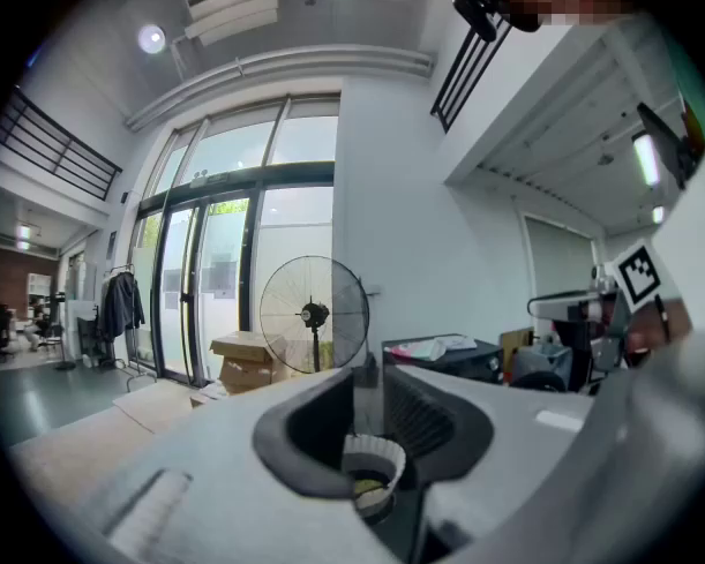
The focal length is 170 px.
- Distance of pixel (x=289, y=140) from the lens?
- Looks like 194 centimetres.
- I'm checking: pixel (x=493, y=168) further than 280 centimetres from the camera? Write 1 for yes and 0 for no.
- 0
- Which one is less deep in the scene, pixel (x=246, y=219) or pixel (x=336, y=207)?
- It's pixel (x=336, y=207).
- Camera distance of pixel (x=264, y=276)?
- Close to 178 centimetres.
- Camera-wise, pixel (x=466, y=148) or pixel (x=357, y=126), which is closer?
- Pixel (x=466, y=148), I think.
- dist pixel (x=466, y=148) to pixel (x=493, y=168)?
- Around 79 centimetres, point to point.
